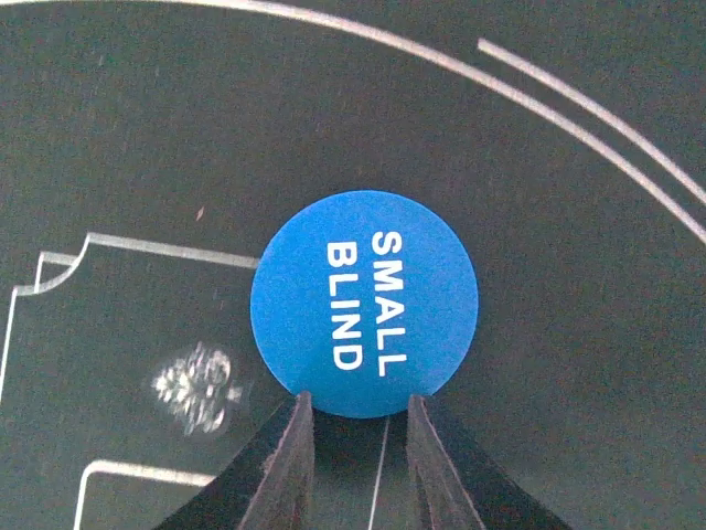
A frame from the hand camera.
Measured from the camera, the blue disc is 8.8 centimetres away.
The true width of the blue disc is 4.7 centimetres.
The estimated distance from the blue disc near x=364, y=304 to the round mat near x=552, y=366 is 4.6 centimetres.
